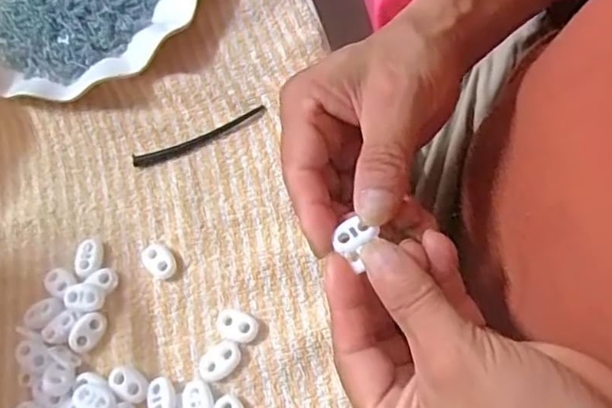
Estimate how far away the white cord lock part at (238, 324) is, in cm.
30.5
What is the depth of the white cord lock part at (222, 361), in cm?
29.8
